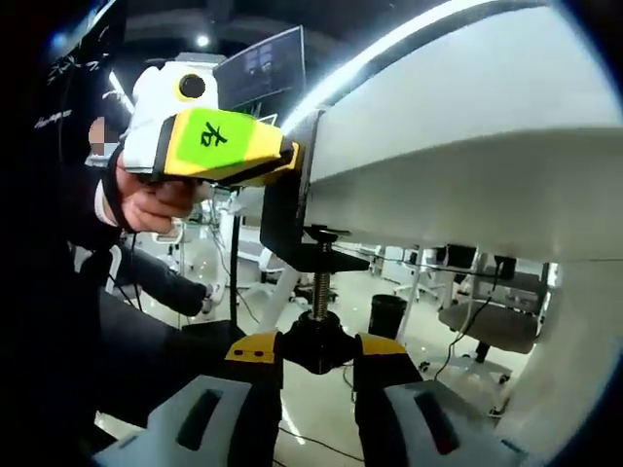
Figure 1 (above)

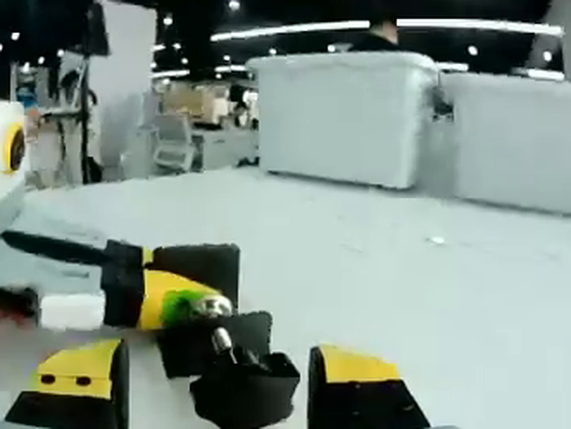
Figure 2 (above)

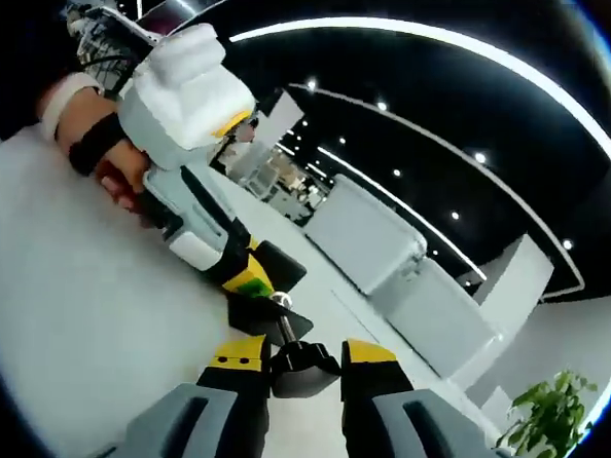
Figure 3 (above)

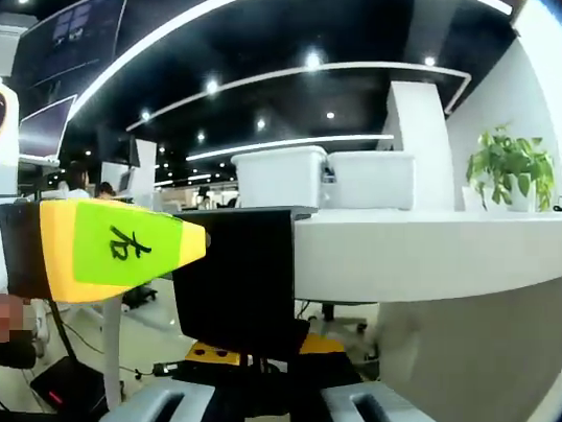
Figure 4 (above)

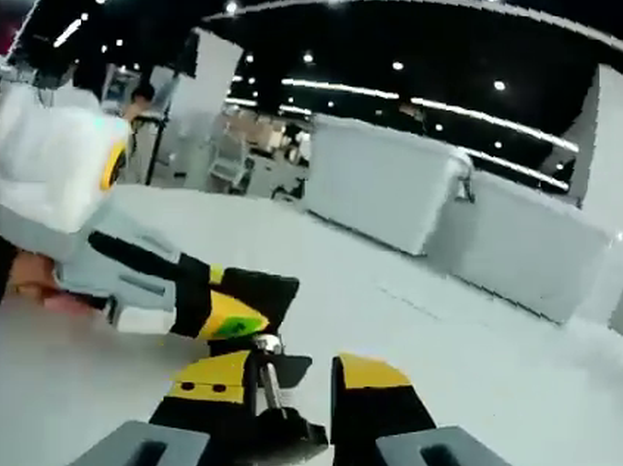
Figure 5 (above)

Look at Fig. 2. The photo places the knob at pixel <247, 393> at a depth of 0.102 m.
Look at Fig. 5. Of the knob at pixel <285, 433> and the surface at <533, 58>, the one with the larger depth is the surface at <533, 58>.
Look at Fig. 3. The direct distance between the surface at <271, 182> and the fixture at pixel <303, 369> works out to 3.119 m.
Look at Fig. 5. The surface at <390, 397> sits 0.077 m from the camera.
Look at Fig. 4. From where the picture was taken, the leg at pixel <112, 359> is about 0.415 m away.
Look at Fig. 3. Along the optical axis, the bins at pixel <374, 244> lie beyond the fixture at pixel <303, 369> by 0.620 m.
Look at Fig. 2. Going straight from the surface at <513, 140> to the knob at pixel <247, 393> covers 0.654 m.
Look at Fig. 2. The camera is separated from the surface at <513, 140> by 0.561 m.
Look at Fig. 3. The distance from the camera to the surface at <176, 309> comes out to 0.102 m.
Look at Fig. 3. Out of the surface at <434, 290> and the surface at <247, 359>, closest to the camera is the surface at <247, 359>.
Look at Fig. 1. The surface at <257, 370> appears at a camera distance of 0.063 m.
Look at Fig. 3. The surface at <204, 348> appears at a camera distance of 0.095 m.
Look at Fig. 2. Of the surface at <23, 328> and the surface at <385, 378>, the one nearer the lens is the surface at <385, 378>.
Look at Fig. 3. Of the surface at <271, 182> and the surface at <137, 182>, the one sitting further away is the surface at <271, 182>.
